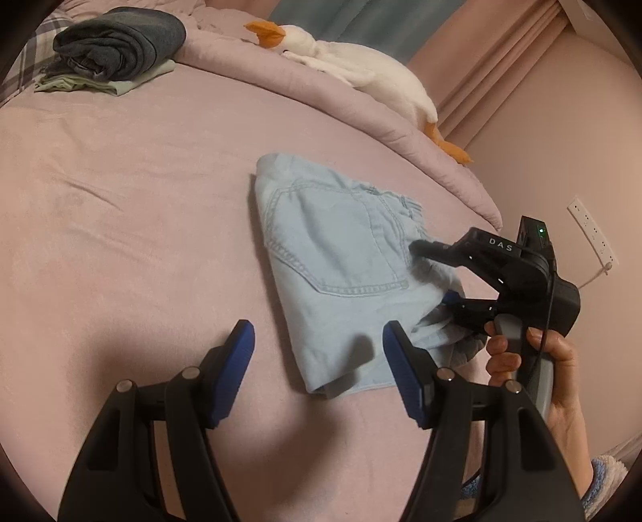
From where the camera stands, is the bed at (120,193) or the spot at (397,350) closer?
the spot at (397,350)

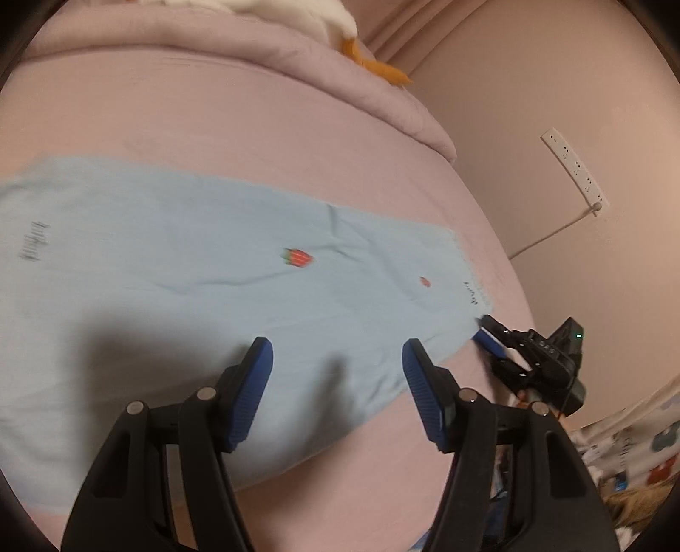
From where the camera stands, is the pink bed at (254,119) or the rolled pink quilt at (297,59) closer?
the pink bed

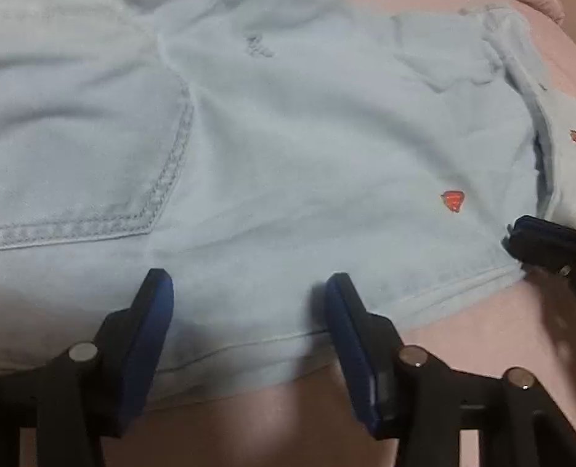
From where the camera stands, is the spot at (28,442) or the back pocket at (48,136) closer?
the spot at (28,442)

